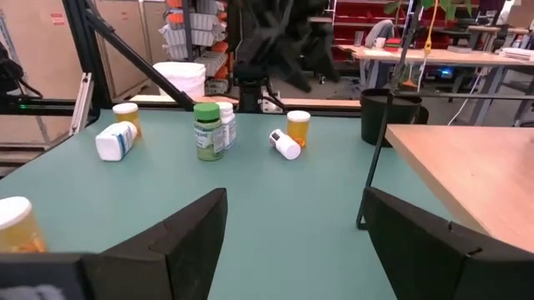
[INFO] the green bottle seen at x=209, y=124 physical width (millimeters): 45
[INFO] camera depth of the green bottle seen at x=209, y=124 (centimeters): 46
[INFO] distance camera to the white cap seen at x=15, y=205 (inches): 11
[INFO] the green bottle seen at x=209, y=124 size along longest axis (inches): 4
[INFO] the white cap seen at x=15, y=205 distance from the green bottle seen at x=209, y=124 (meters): 0.26
